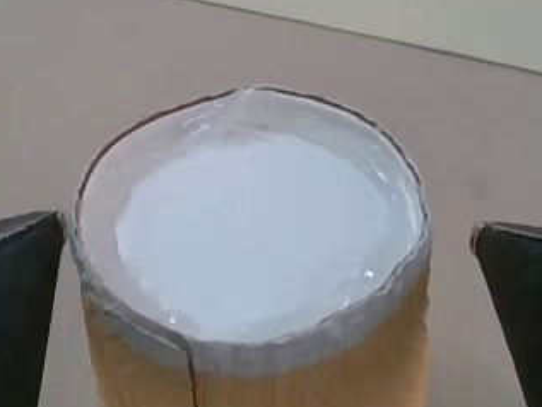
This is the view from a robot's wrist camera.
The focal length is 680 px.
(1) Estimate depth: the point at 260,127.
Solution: Roughly 11.3 cm.
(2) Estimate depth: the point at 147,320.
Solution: Roughly 8.3 cm.
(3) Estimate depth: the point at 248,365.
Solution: Roughly 8.3 cm.
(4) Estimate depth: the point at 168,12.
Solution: Roughly 29.7 cm.
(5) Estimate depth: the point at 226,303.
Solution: Roughly 8.7 cm.
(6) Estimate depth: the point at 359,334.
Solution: Roughly 8.6 cm.
